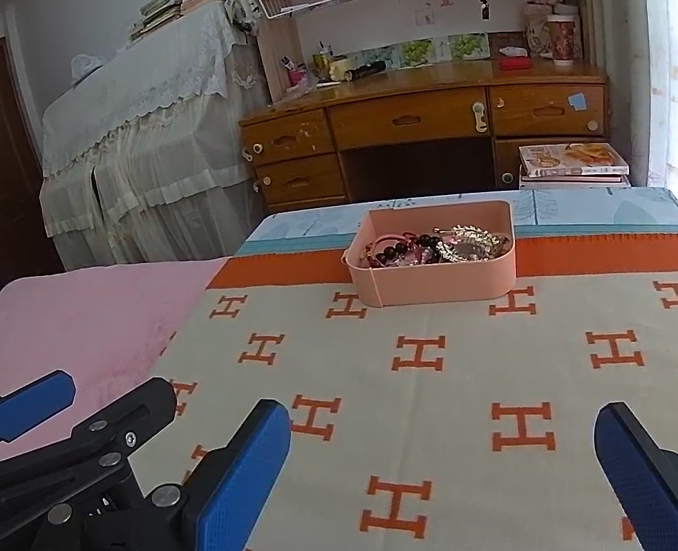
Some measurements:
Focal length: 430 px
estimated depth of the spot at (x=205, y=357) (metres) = 0.473
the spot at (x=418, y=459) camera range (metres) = 0.287
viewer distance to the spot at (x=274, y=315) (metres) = 0.498
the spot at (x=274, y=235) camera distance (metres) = 0.687
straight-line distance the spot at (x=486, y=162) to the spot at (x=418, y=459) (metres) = 1.419
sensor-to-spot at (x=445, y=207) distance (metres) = 0.499
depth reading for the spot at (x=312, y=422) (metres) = 0.348
